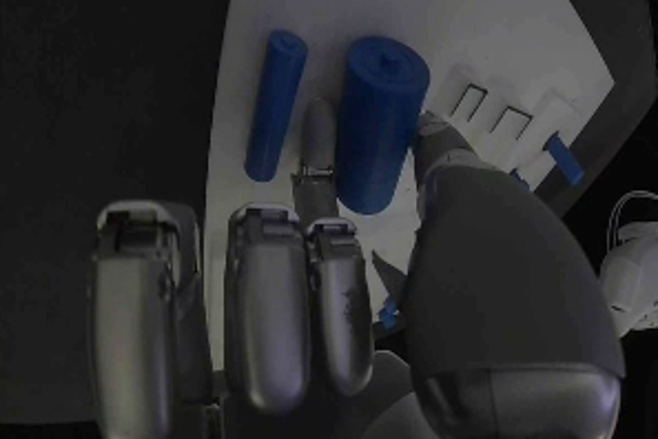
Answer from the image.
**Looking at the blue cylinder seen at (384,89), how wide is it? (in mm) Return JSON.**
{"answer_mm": 30}

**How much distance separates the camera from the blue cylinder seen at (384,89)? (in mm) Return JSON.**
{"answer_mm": 101}

